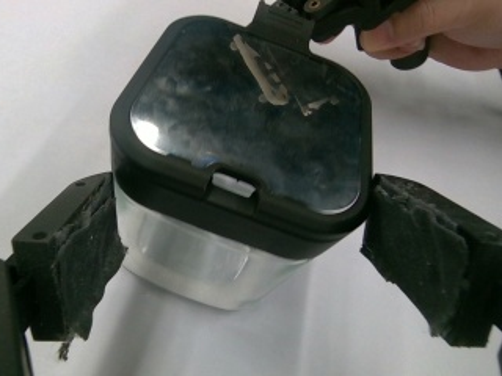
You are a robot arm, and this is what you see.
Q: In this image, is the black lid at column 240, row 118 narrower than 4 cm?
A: No
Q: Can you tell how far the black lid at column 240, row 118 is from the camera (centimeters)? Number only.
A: 10.2
